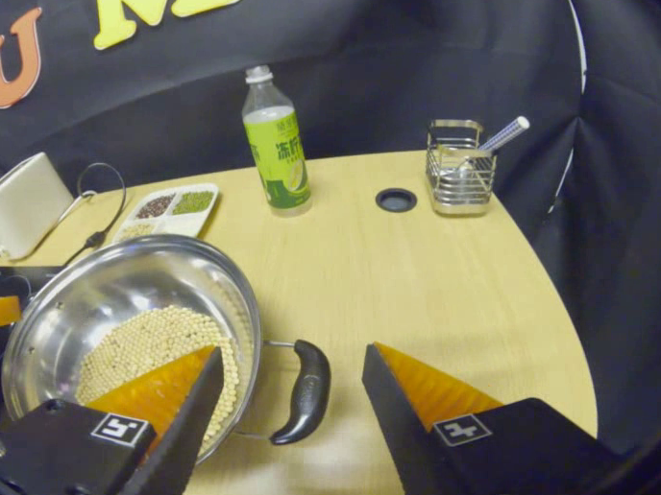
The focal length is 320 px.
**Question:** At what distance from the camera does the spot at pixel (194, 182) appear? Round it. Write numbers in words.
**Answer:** Fifty-three centimetres

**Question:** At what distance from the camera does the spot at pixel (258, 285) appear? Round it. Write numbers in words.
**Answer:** Thirty-three centimetres

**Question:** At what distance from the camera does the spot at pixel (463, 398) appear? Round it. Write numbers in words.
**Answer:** Ten centimetres

